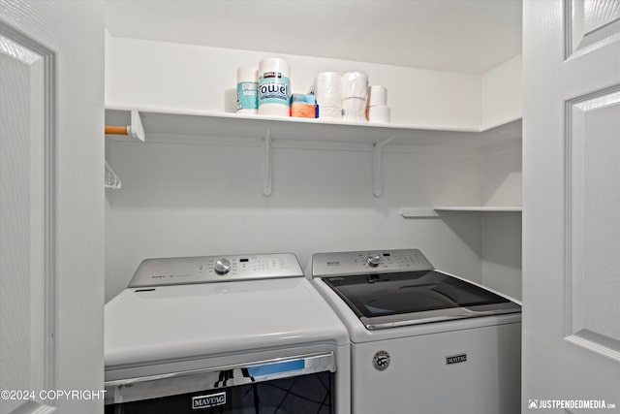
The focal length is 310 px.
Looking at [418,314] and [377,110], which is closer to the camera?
[418,314]

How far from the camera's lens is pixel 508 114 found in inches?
72.1

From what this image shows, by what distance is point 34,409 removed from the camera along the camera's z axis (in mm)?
498

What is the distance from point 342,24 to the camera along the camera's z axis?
150 cm

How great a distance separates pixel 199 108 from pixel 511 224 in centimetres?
192

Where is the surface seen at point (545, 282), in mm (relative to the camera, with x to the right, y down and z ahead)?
(636, 204, 846)

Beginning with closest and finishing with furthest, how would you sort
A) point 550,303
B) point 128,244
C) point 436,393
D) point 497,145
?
1. point 550,303
2. point 436,393
3. point 128,244
4. point 497,145

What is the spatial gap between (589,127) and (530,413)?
0.81 m

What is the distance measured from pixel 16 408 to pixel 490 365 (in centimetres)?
132

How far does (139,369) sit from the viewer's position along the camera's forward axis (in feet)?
2.83

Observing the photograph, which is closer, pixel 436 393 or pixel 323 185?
pixel 436 393

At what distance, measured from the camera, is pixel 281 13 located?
1403mm

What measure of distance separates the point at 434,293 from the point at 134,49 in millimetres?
1877

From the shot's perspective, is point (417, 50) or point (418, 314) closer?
point (418, 314)

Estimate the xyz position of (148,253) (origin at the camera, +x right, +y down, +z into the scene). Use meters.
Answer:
(-0.85, 0.25, 1.66)

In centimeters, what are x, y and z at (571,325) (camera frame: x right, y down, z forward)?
(65, 30, 78)

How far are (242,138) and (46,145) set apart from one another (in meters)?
1.28

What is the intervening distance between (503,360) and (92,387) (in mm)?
1288

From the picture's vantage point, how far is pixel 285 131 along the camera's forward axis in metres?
1.60

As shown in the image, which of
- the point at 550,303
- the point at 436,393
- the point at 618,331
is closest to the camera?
the point at 618,331

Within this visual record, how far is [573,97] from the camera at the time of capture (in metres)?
0.76

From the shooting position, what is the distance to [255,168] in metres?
1.79

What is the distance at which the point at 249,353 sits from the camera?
94 centimetres
